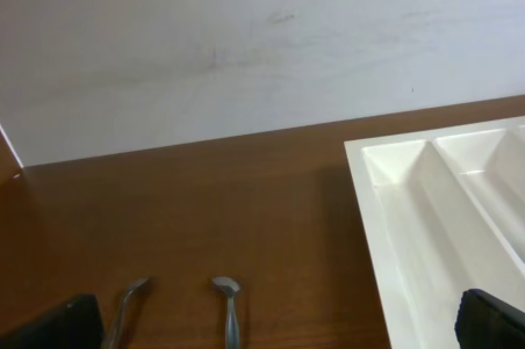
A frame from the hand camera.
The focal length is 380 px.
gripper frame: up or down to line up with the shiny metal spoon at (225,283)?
down

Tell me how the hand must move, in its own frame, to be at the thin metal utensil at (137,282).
left by 14 centimeters; down by 17 centimeters; forward by 21 centimeters

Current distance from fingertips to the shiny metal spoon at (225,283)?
25 centimeters

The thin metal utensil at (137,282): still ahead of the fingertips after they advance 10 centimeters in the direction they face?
yes

